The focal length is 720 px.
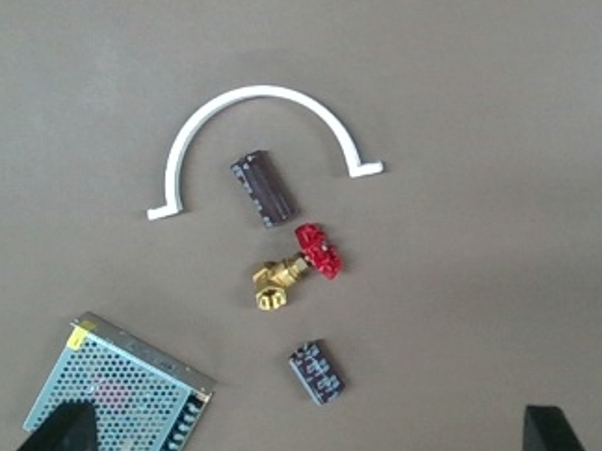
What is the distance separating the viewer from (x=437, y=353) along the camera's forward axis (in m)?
0.63

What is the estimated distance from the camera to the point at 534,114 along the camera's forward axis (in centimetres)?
60.2

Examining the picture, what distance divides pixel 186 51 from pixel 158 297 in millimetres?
215

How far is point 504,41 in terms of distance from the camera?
1.955ft

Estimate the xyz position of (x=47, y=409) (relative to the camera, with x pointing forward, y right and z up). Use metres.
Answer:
(0.630, -0.211, -0.152)

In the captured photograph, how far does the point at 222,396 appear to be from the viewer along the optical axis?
0.65m

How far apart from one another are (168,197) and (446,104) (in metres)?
0.25

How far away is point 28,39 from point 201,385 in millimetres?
331

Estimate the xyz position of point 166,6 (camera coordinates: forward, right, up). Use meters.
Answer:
(0.613, -0.115, 0.188)

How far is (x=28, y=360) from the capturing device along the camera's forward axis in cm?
66.0

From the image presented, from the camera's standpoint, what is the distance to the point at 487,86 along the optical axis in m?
0.60

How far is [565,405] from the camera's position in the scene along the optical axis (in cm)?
63.1

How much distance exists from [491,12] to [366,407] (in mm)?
361

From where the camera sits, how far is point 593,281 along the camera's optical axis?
2.020 ft

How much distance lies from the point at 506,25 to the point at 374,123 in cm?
14.1

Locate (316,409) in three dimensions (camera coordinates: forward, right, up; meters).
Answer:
(0.647, 0.015, -0.161)

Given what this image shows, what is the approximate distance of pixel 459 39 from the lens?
598 mm

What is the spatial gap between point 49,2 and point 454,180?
0.38m
